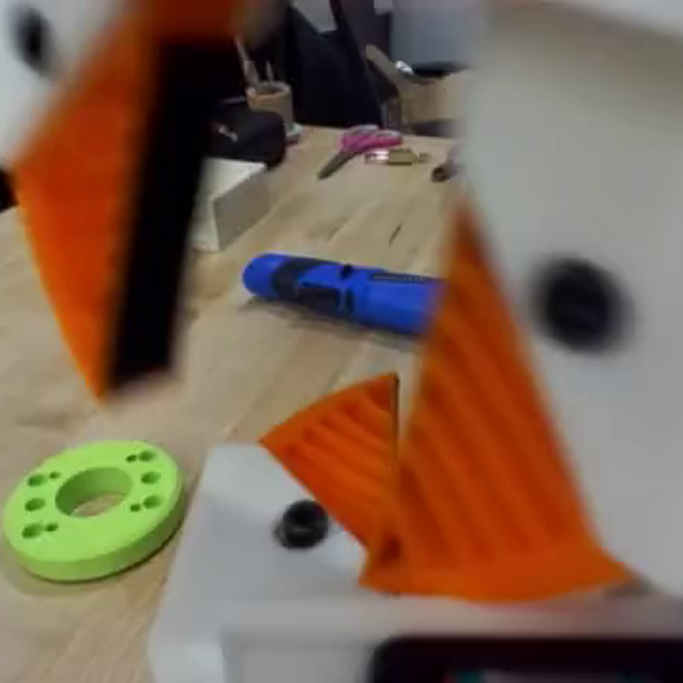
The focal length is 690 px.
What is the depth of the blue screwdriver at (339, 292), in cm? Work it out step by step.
Actual span ≈ 4.3 cm
Opposite edges: (335, 318), (344, 263)
Apparent span = √((344 - 335)² + (318 - 263)²) = 56 px
Distance = focal length × actual span / apparent span = 690 × 4.3 / 56 = 53.0 cm
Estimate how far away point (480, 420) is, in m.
0.101
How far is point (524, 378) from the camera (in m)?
0.092
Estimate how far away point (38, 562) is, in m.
0.329
